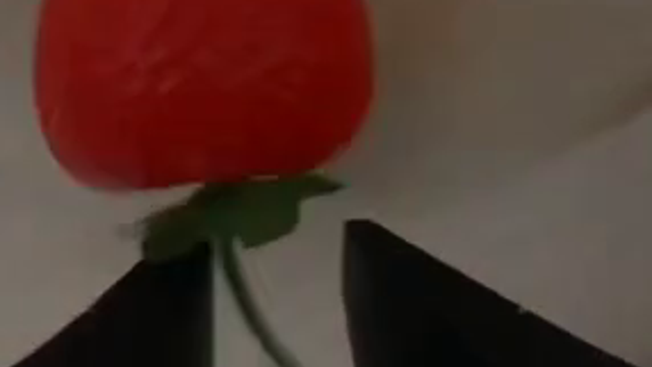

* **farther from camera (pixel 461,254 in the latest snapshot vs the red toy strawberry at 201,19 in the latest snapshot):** Pixel 461,254 in the latest snapshot.
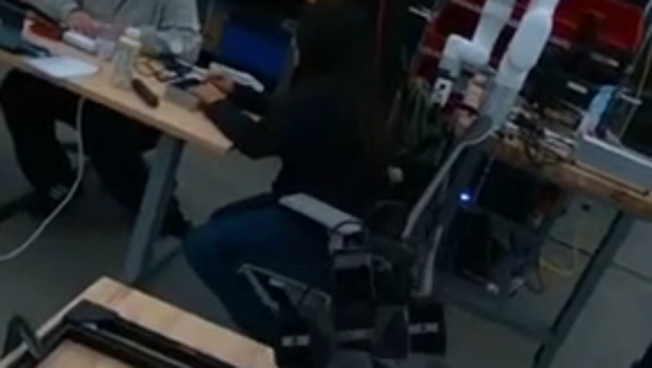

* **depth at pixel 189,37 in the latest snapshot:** 114 inches.
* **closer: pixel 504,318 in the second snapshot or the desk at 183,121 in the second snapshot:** The desk at 183,121 in the second snapshot.
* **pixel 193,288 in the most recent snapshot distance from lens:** 111 inches.
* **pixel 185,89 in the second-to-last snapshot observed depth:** 3 inches.
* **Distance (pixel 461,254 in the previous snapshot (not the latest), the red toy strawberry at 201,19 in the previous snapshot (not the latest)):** 3 inches.
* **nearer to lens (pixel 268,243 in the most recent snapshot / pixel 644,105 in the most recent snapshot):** Pixel 268,243 in the most recent snapshot.
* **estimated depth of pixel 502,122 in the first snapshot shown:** 5 inches.
